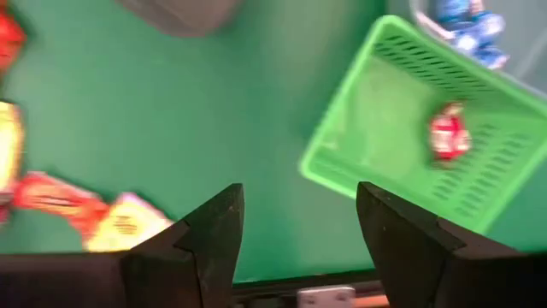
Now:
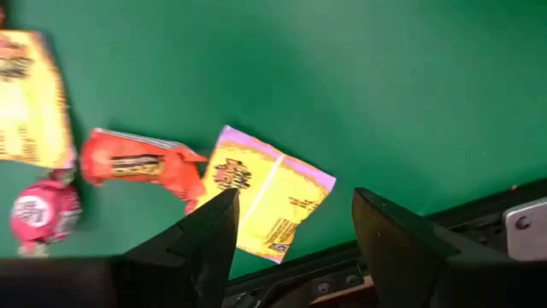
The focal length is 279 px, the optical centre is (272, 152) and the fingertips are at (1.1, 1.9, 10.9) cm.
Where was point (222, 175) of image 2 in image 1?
[116, 223]
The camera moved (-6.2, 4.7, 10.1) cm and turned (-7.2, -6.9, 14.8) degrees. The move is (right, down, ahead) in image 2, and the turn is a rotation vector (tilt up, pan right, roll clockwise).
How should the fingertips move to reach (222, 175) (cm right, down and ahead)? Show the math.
Match in image 1: (116, 223)
Lens distortion: small
Without the rotation = (116, 223) rotated by (7.2, 6.9, -14.8) degrees = (178, 214)
Disparity in x = 178 - 222 = -44 px
Pixels from centre = 178 - 272 = -94 px
Depth = (focal length · move right - pixels from centre · move ahead) / disparity = (279 · (-6.2) - (-94) · 10.1) / (-44) = (-1729.8 - (-949.4)) / (-44) = -780.4 / (-44) = 17.7 cm
Right of the camera = (x - centre x) · depth / focal length = (222 - 272) · 17.7 / 279 = -3.2 cm
Down from the camera = (y - centre y) · depth / focal length = (175 - 152) · 17.7 / 279 = 1.5 cm
Offset = (right, down, depth) - fingertips = (-3.2, 1.5, 17.7) - (1.1, 1.9, 10.9) = (-4.3, -0.4, 6.8) cm
Between the fingers? no
